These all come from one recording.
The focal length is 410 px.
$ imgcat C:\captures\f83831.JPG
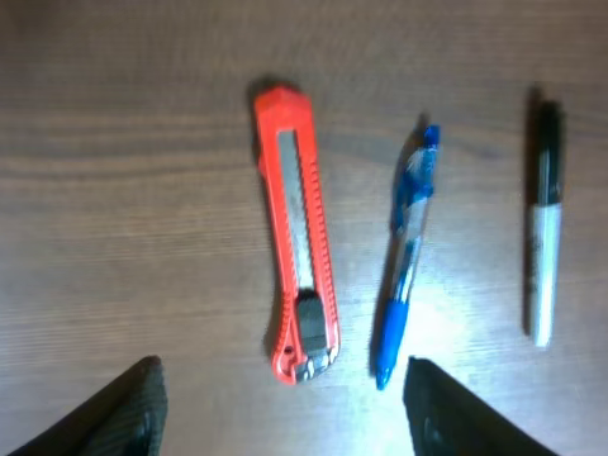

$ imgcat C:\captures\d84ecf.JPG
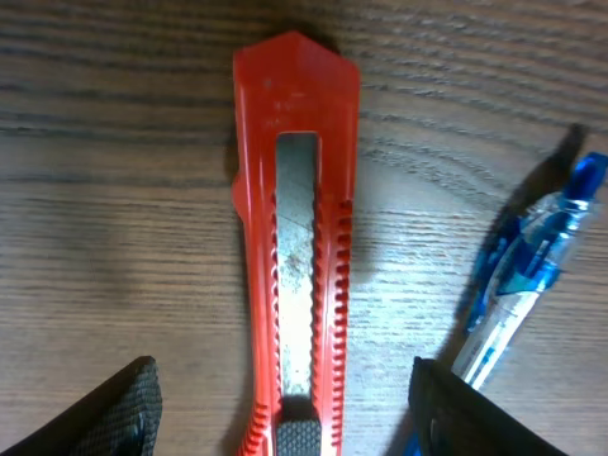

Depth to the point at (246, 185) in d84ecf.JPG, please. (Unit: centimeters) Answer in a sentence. Seen from the camera, the point at (246, 185) in d84ecf.JPG lies at a depth of 8.8 centimetres.
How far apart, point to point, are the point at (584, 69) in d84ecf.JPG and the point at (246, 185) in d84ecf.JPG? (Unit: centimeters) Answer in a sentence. The distance of the point at (584, 69) in d84ecf.JPG from the point at (246, 185) in d84ecf.JPG is about 7.9 centimetres.
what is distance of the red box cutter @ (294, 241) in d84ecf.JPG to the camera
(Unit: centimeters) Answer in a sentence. The estimated depth of the red box cutter @ (294, 241) in d84ecf.JPG from the camera is 9.7 centimetres.
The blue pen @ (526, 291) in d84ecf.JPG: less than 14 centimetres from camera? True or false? True.
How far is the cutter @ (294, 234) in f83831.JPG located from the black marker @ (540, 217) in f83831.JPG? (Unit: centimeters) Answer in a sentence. From the cutter @ (294, 234) in f83831.JPG to the black marker @ (540, 217) in f83831.JPG it is 12.6 centimetres.
